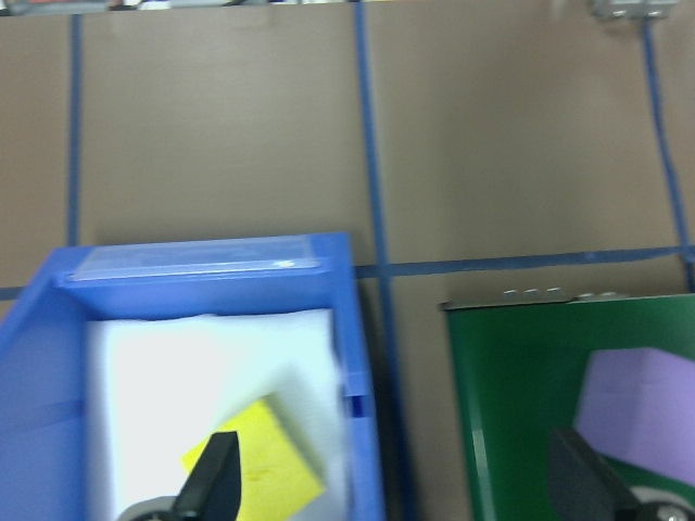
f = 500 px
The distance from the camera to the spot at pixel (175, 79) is 0.41 meters.
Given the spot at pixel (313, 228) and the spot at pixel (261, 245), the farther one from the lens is the spot at pixel (313, 228).
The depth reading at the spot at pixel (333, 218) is 0.39 meters.
